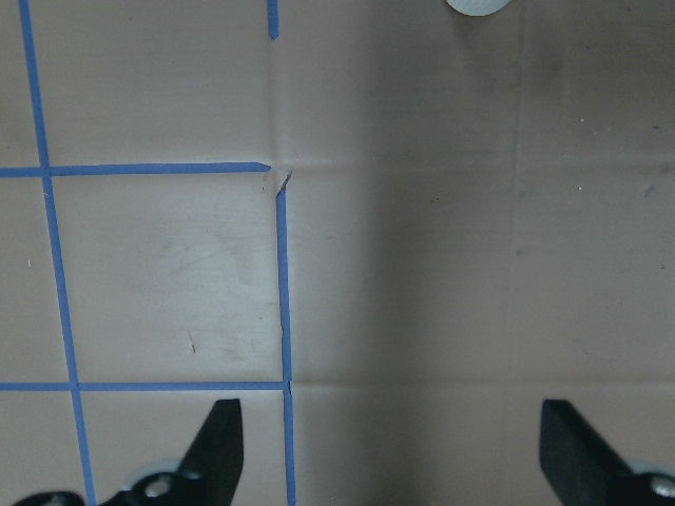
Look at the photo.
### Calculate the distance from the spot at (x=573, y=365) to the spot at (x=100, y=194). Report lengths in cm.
about 53.4 centimetres

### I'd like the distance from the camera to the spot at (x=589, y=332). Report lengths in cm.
about 52.4 centimetres

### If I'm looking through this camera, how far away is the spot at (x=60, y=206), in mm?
about 510 millimetres

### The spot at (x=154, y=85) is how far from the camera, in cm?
about 48.5 centimetres

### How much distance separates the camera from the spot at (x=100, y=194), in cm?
about 50.7 centimetres

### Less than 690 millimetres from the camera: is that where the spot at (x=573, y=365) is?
yes

